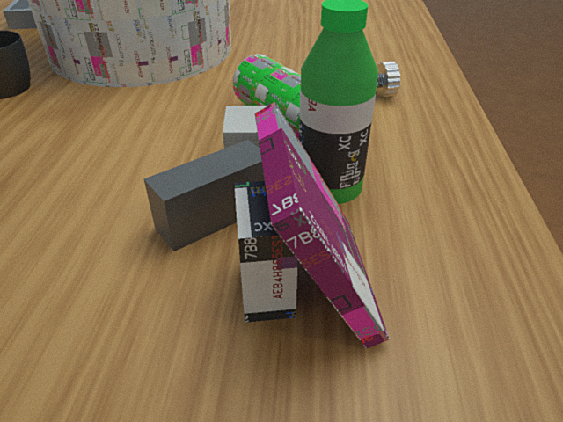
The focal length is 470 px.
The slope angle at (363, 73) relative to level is 63 deg.
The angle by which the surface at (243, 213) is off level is 0 deg.
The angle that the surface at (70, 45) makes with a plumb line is 1 deg.
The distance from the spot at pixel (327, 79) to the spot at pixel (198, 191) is 11 centimeters.
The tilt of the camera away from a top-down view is 51 deg.
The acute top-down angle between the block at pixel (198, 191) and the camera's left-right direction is 37 deg.
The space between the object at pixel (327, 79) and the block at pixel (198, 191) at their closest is 3 centimeters.
